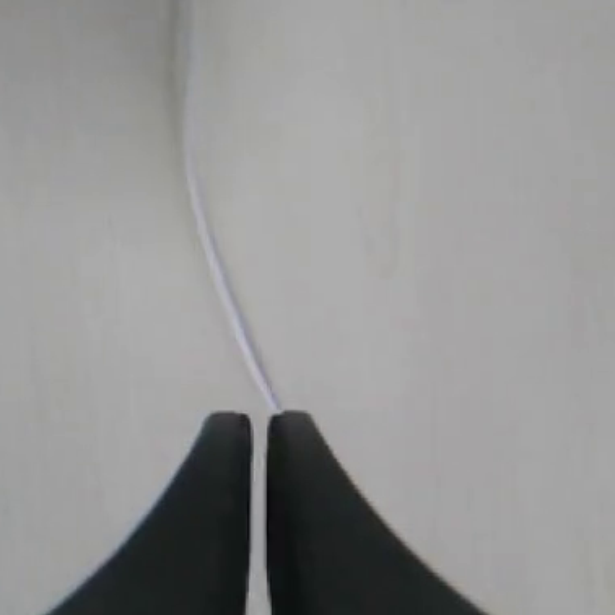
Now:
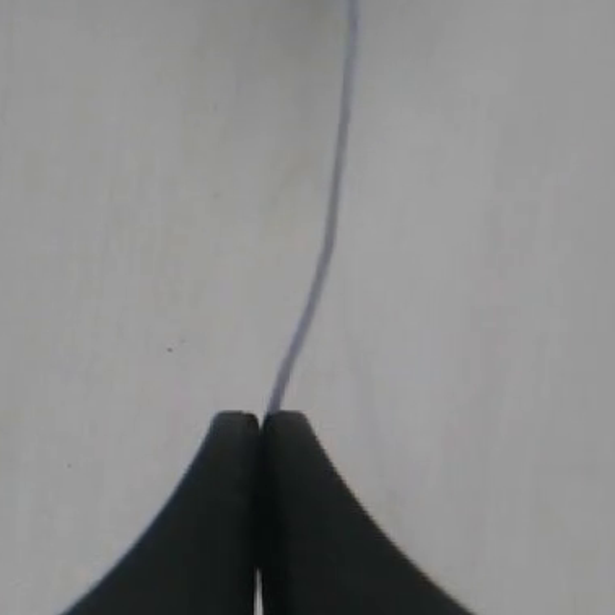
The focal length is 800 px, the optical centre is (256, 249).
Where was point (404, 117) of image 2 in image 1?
out of view
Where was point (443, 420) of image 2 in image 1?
[46, 406]
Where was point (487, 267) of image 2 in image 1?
[48, 229]
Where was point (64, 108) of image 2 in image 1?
out of view
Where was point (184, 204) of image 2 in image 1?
out of view
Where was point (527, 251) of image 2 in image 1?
[89, 202]
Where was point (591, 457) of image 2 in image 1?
[223, 401]
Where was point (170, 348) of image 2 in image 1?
out of view
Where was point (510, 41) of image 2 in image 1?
out of view
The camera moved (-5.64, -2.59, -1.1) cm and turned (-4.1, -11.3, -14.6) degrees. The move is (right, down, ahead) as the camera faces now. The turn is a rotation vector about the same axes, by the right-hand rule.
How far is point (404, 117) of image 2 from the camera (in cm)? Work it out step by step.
Match in image 1: out of view, so can't triangulate
Estimated depth ~ 16.9 cm
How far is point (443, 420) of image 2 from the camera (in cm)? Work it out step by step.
Match in image 1: (46, 406)
Lens distortion: small
With the camera's turn undone = (46, 406) rotated by (4.1, 11.3, 14.6) degrees = (184, 308)
Shift in x = 184 - 443 = -259 px
Pixels from centre = 184 - 256 = -72 px
Depth = (focal length * move right - pixels from centre * move ahead) / shift = (800 * (-5.64) - (-72) * (-1.1)) / (-259) = (-4512 - 79.2) / (-259) = -4591.2 / (-259) = 17.7 cm
